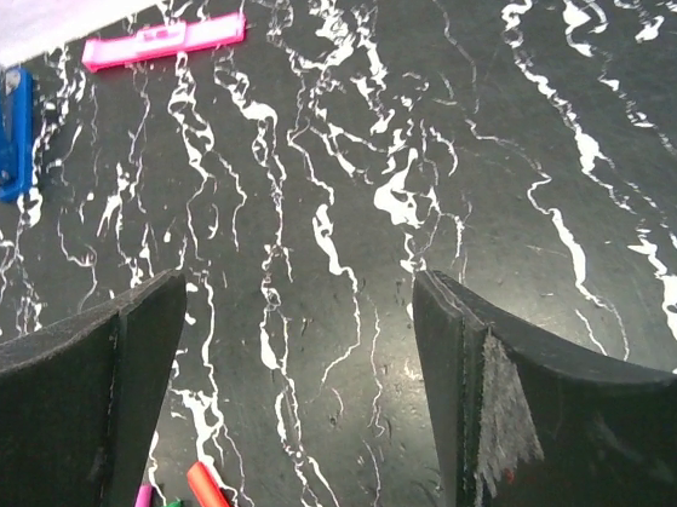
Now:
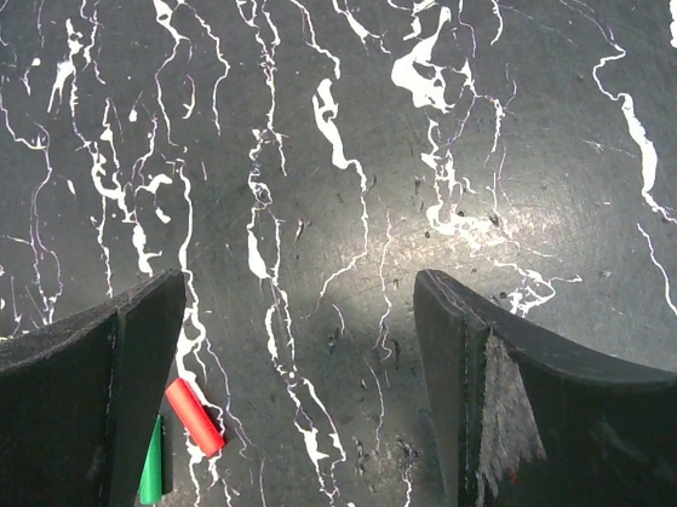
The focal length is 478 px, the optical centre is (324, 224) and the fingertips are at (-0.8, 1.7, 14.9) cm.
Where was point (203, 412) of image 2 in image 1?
[219, 493]
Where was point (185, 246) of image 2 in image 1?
[208, 343]
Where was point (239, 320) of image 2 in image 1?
[253, 406]
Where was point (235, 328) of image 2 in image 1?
[249, 414]
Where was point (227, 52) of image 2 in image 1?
[244, 186]
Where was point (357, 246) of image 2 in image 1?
[352, 338]
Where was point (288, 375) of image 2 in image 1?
[296, 455]
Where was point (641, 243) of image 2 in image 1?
[581, 326]
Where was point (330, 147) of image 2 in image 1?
[327, 257]
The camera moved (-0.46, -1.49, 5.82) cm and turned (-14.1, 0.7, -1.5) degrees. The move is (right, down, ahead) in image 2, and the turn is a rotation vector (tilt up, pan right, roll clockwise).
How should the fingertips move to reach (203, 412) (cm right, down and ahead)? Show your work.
Same point in image 1: (219, 493)
Lens distortion: small
Corrected for the turn = (219, 493) rotated by (14.1, -0.7, 1.5) degrees = (218, 352)
Parallax in y = 352 - 412 = -60 px
Pixels from centre = 352 - 224 = 128 px
Depth = (focal length × move down - pixels from centre × move ahead) / parallax = (478 × (-1.49) - 128 × 5.82) / (-60) = (-712.22 - 744.96) / (-60) = -1457.18 / (-60) = 24.3 cm
Right of the camera = (x - centre x) × depth / focal length = (203 - 324) × 24.3 / 478 = -6.2 cm
Down from the camera = (y - centre y) × depth / focal length = (412 - 224) × 24.3 / 478 = 9.6 cm
From the fingertips = (right, down, depth) - fingertips = (-6.2, 9.6, 24.3) - (-0.8, 1.7, 14.9) = (-5.4, 7.9, 9.4) cm
Would the fingertips close on that exact spot? no
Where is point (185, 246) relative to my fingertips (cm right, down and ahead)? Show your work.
Same point in image 1: (208, 343)
Lens distortion: small
Corrected for the turn = (208, 343) rotated by (14.1, -0.7, 1.5) degrees = (204, 220)
Parallax in y = 220 - 246 = -26 px
Pixels from centre = 220 - 224 = -4 px
Depth = (focal length × move down - pixels from centre × move ahead) / parallax = (478 × (-1.49) - (-4) × 5.82) / (-26) = (-712.22 - (-23.28)) / (-26) = -688.94 / (-26) = 26.5 cm
Right of the camera = (x - centre x) × depth / focal length = (185 - 324) × 26.5 / 478 = -7.7 cm
Down from the camera = (y - centre y) × depth / focal length = (246 - 224) × 26.5 / 478 = 1.2 cm
From the fingertips = (right, down, depth) - fingertips = (-7.7, 1.2, 26.5) - (-0.8, 1.7, 14.9) = (-6.9, -0.5, 11.6) cm
Would the fingertips close on that exact spot? no
